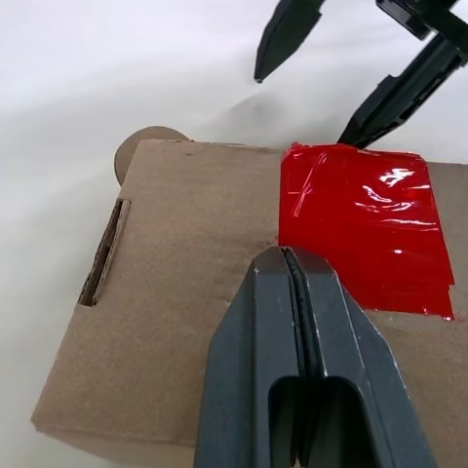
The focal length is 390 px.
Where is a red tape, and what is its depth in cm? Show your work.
Pixel: (358, 207)
Endpoints: (279, 227), (441, 233)
Size in pixels = √((441 - 279)² + (233 - 227)²) = 162 px
True size ≈ 4.8 cm
Depth = focal length · true size / size in pixels = 390 · 4.8 / 162 = 11.6 cm
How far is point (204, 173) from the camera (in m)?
0.125
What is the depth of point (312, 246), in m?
0.108
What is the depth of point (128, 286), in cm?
10.1
